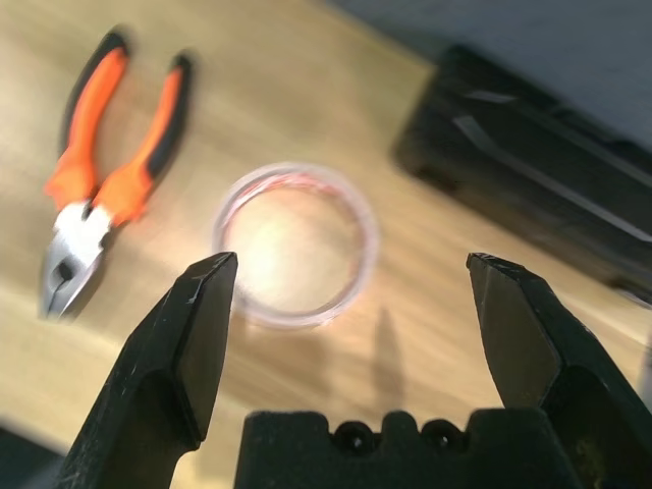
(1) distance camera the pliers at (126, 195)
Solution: 20.4 cm.
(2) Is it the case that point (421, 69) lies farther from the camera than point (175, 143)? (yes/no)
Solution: Yes.
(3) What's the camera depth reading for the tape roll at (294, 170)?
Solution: 22.8 cm.
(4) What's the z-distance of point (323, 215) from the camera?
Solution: 22.7 cm.
